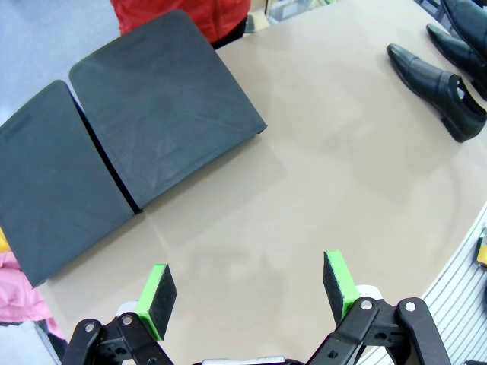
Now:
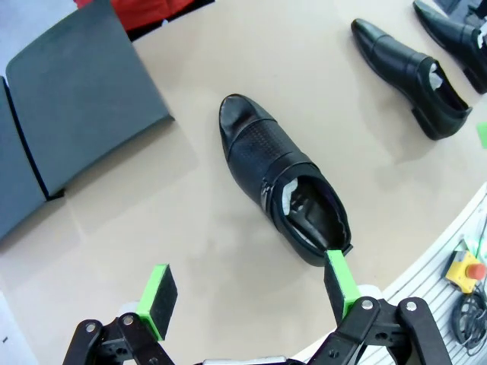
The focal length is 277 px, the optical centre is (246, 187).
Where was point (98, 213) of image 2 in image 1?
[186, 226]
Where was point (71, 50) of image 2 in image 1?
[153, 60]
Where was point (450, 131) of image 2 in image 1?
[473, 133]
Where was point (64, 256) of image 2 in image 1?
[146, 276]
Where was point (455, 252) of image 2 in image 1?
[481, 239]
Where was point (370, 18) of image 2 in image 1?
[399, 42]
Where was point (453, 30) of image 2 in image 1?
[462, 49]
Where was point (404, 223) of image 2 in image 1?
[449, 211]
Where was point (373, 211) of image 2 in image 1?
[427, 203]
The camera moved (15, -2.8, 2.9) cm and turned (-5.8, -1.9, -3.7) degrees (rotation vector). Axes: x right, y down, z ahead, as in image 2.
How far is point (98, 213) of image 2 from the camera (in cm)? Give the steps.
Match in image 1: (186, 226)
Lens distortion: too large to triangulate
Depth ≈ 38.4 cm
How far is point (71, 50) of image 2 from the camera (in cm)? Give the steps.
Match in image 1: (153, 60)
Lens distortion: too large to triangulate
Depth ≈ 31.9 cm
